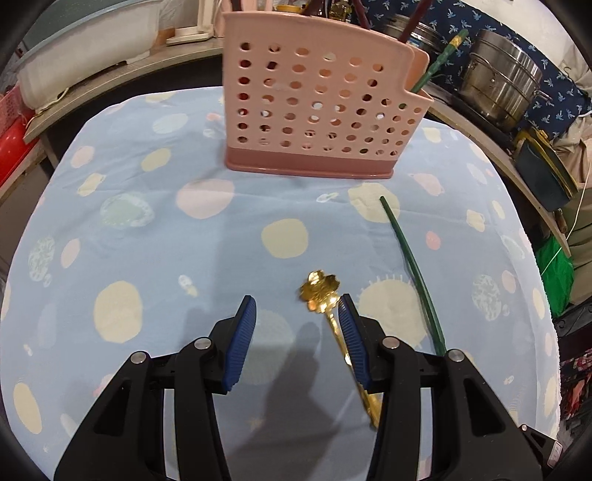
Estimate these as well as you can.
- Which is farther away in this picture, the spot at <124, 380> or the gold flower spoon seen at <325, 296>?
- The gold flower spoon seen at <325, 296>
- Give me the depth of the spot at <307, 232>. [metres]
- Approximately 0.178 m
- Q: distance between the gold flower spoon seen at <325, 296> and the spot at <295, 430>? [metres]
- Approximately 0.091 m
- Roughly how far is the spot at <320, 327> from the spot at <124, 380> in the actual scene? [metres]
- Approximately 0.117 m
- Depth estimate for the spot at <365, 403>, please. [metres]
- Approximately 0.113 m
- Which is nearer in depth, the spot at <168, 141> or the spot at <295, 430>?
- The spot at <295, 430>
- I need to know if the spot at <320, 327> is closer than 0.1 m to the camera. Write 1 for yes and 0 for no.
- 0
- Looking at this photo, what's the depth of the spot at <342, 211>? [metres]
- Approximately 0.194 m
